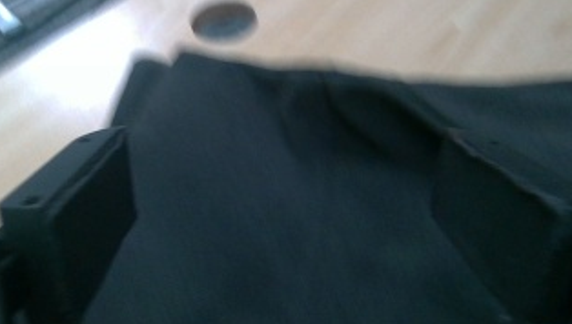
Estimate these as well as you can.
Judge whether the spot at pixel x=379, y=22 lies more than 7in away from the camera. Yes.
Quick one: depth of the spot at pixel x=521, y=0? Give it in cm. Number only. 28.9
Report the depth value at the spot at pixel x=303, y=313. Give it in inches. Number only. 7.0
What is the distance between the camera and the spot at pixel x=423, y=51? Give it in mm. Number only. 265
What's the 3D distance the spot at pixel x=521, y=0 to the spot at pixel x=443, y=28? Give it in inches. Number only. 2.6
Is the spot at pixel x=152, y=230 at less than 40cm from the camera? Yes.
